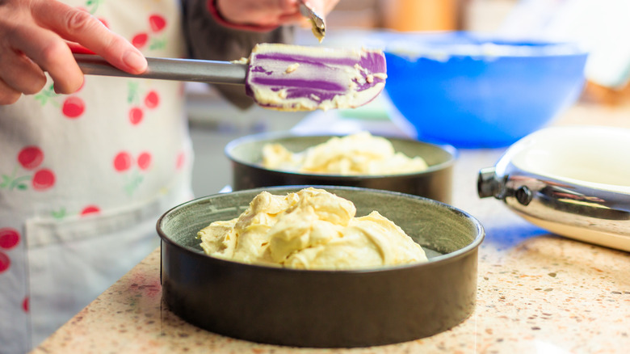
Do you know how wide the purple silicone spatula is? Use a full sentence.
From the image, the width of the purple silicone spatula is estimated at 4.6 centimeters.

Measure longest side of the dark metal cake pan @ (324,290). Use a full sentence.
Lengthwise, the dark metal cake pan @ (324,290) comes in at around 19.4 centimeters.

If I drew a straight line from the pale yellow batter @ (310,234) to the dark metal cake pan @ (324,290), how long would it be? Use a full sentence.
Taking depth into account, the pale yellow batter @ (310,234) and the dark metal cake pan @ (324,290) are 5.2 centimeters apart.

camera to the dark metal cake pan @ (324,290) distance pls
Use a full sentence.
The distance from the camera to the dark metal cake pan @ (324,290) is 57.5 centimeters.

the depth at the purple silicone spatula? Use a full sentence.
From the viewpoint of this photo, the purple silicone spatula is 69.7 centimeters away.

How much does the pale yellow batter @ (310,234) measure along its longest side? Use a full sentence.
Taking its longest dimension, the pale yellow batter @ (310,234) measures about 14.8 centimeters.

